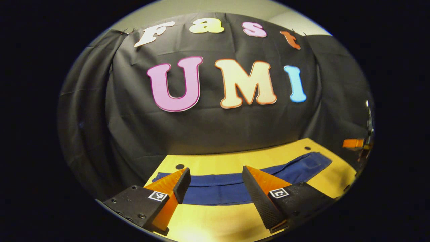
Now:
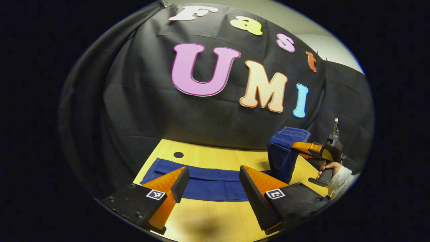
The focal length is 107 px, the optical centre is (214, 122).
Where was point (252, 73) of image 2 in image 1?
[225, 72]
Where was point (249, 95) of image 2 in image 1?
[229, 95]
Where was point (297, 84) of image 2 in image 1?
[284, 67]
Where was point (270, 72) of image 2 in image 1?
[247, 64]
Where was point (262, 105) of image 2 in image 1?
[249, 101]
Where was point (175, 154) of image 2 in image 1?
[177, 167]
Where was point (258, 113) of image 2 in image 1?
[247, 111]
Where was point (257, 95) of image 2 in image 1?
[238, 93]
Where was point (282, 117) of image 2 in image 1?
[279, 106]
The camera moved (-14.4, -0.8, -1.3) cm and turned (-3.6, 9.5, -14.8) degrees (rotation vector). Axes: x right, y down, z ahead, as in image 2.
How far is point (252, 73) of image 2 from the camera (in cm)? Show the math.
In image 1: (225, 72)
Lens distortion: too large to triangulate
Depth ≈ 47.5 cm
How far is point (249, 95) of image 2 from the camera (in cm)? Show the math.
In image 1: (229, 95)
Lens distortion: too large to triangulate
Depth ≈ 52.0 cm
